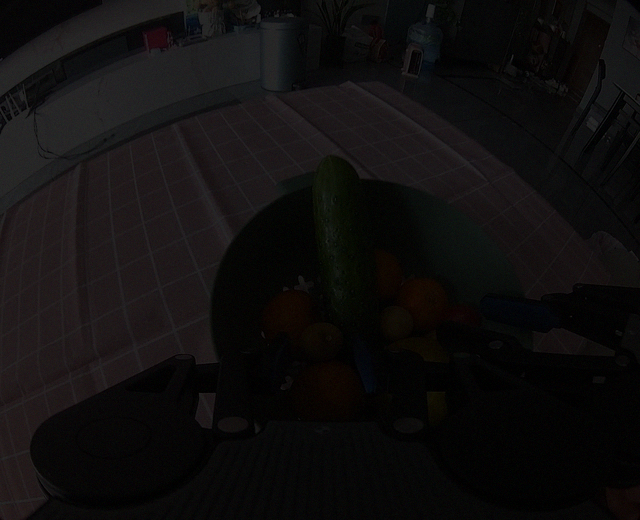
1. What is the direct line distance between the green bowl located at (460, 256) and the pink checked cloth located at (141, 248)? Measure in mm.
approximately 290 millimeters
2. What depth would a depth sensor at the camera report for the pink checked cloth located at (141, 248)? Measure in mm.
approximately 258 millimeters
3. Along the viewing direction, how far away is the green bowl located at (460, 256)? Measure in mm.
approximately 212 millimeters
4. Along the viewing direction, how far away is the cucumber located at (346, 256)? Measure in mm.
approximately 181 millimeters
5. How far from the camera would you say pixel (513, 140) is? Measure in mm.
approximately 1379 millimeters
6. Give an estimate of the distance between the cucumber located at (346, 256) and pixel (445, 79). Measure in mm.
approximately 2357 millimeters
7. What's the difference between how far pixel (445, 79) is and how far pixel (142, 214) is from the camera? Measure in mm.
approximately 1524 millimeters
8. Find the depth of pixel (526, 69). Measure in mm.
approximately 2764 millimeters
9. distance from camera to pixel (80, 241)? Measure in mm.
approximately 254 millimeters
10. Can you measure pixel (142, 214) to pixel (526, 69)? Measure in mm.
approximately 4846 millimeters
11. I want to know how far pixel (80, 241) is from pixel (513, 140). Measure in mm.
approximately 1947 millimeters
